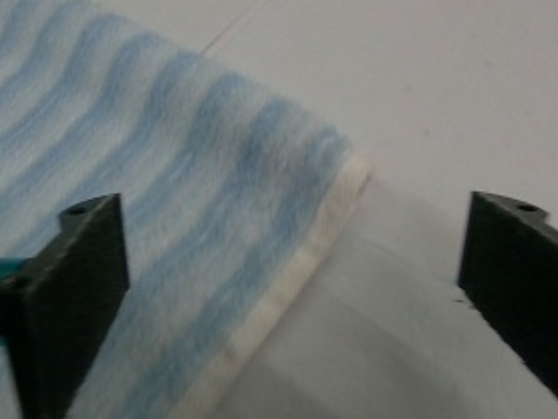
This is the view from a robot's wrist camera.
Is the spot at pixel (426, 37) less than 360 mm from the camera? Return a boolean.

True

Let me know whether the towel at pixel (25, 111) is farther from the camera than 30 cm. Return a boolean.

False

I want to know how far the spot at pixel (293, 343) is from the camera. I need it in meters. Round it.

0.12 m.

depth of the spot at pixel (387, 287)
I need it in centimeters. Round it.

12 cm.

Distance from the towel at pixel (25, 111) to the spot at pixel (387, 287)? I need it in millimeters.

138 mm.

